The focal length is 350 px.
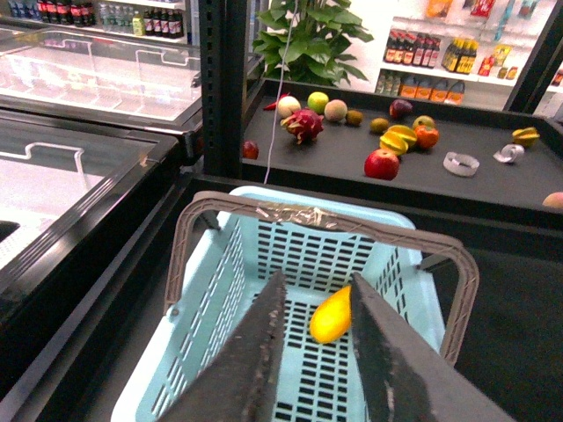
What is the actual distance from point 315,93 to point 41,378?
1.264m

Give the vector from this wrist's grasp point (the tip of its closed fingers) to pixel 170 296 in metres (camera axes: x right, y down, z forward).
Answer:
(-0.122, 0.063, 0.250)

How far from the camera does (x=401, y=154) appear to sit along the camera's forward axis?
1.164 meters

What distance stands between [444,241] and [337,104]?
3.619 feet

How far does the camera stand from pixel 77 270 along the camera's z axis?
0.484m

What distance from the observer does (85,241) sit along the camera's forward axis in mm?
493

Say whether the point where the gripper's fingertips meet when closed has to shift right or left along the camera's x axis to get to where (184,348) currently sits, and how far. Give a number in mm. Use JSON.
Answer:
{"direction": "left", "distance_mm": 115}

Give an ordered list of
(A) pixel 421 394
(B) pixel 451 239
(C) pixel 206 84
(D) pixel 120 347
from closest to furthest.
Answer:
(A) pixel 421 394, (B) pixel 451 239, (D) pixel 120 347, (C) pixel 206 84

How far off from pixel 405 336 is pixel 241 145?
810mm

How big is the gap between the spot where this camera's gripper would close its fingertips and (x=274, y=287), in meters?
0.019

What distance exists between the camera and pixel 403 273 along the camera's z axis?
0.480 m

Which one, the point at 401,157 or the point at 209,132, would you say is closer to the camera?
the point at 209,132

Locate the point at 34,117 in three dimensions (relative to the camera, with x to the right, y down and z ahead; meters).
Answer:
(-0.580, -0.230, 0.817)

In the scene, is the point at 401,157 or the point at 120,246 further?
the point at 401,157

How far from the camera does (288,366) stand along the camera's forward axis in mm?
532

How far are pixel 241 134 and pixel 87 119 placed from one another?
36.2 cm

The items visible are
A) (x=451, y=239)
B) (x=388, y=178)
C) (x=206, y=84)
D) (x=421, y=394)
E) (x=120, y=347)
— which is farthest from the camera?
(x=388, y=178)

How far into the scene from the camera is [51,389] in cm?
41.0

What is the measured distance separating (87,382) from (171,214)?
0.335m

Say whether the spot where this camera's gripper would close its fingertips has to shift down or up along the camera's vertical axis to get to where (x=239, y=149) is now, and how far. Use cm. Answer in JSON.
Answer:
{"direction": "up", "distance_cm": 17.4}

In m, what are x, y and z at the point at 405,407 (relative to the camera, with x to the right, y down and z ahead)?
(0.023, 0.036, 0.066)

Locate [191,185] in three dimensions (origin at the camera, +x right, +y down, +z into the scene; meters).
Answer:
(-0.207, -0.068, 0.806)

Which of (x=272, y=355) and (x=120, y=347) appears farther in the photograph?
(x=120, y=347)

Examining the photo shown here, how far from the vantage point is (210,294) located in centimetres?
45.2

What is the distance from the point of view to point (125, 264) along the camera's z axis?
57.6cm

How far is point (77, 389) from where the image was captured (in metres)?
0.450

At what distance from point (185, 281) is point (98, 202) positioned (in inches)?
10.99
